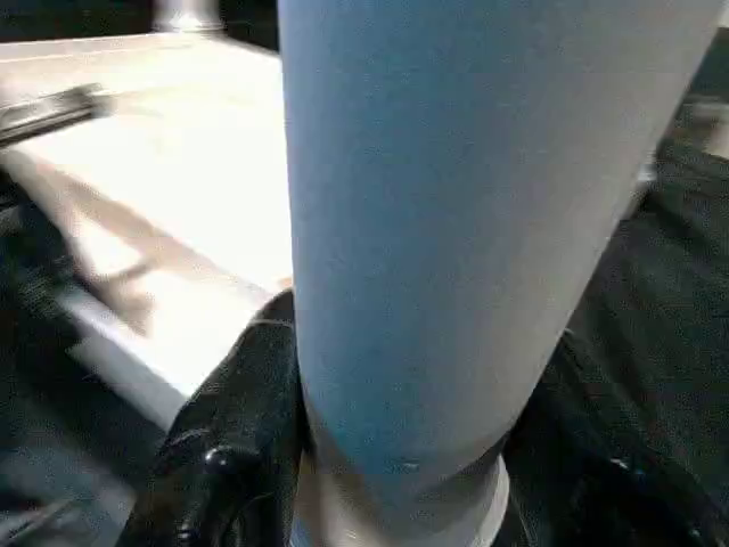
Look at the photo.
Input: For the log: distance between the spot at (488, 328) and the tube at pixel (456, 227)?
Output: My estimate is 1.6 centimeters.
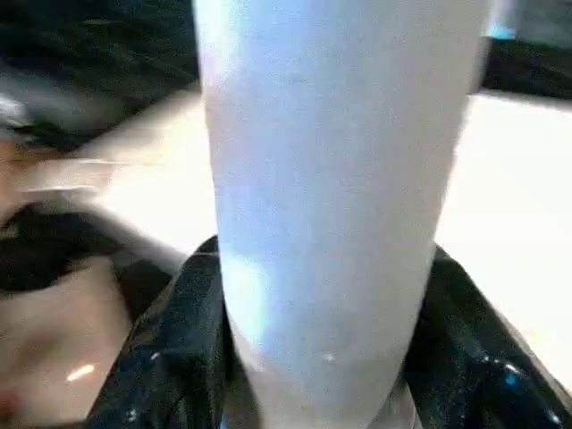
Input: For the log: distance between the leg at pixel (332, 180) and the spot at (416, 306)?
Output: My estimate is 3.7 centimeters.
